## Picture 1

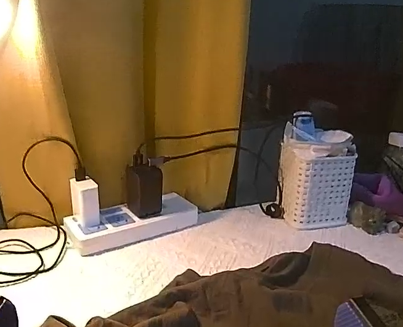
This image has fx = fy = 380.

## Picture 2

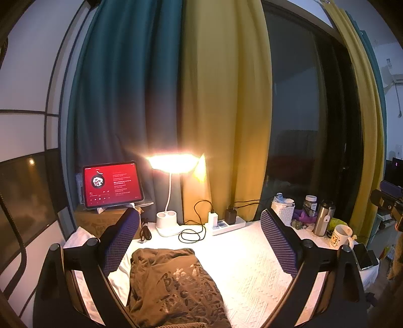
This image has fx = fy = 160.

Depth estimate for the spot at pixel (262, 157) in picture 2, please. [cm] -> By my estimate, the spot at pixel (262, 157) in picture 2 is 60.5 cm from the camera.
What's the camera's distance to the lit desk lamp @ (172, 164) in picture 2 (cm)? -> The scene depth at the lit desk lamp @ (172, 164) in picture 2 is 54.8 cm.
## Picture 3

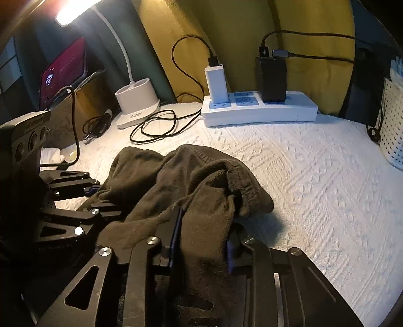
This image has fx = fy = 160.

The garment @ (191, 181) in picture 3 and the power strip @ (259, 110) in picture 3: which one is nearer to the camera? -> Weighing the garment @ (191, 181) in picture 3 against the power strip @ (259, 110) in picture 3 for camera distance, the nearer is the garment.
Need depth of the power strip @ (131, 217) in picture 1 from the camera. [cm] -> The power strip @ (131, 217) in picture 1 is at a depth of 52.0 cm.
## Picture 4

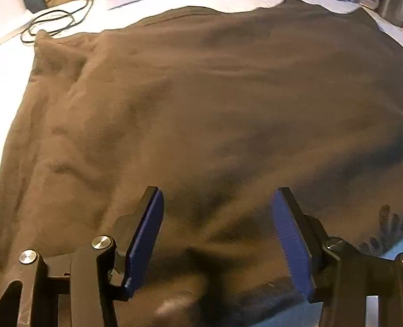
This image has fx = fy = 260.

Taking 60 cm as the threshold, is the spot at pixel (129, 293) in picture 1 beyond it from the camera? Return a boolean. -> False
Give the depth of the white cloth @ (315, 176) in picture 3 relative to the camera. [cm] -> The estimated depth of the white cloth @ (315, 176) in picture 3 from the camera is 13.3 cm.
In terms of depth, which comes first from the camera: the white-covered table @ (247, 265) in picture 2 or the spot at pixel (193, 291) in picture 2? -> Comparing how far the white-covered table @ (247, 265) in picture 2 and the spot at pixel (193, 291) in picture 2 are from the camera, the nearer is the spot at pixel (193, 291) in picture 2.
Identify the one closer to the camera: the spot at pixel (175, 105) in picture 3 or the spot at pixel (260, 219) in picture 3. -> Between the spot at pixel (175, 105) in picture 3 and the spot at pixel (260, 219) in picture 3, the one more in the foreground is the spot at pixel (260, 219) in picture 3.
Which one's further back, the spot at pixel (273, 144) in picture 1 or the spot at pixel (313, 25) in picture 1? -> Comparing the spot at pixel (313, 25) in picture 1 and the spot at pixel (273, 144) in picture 1, the more distant object is the spot at pixel (313, 25) in picture 1.
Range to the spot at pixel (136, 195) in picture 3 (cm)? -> Relative to the camera, the spot at pixel (136, 195) in picture 3 sits at a depth of 13.7 cm.
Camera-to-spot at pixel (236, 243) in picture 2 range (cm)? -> The range from the camera to the spot at pixel (236, 243) in picture 2 is 56.0 cm.
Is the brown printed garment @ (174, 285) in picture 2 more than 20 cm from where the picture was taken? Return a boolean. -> True
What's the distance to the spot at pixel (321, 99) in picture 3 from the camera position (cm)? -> The photo places the spot at pixel (321, 99) in picture 3 at a depth of 18.6 cm.
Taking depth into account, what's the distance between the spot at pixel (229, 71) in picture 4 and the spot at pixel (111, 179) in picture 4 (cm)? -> The straight-line distance between the spot at pixel (229, 71) in picture 4 and the spot at pixel (111, 179) in picture 4 is 13.4 cm.
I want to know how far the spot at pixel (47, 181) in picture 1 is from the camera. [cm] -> The camera sees the spot at pixel (47, 181) in picture 1 at a depth of 49.9 cm.
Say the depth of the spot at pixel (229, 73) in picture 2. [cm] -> The estimated depth of the spot at pixel (229, 73) in picture 2 from the camera is 53.9 cm.
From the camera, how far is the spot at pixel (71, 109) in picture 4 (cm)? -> The scene depth at the spot at pixel (71, 109) in picture 4 is 19.4 cm.
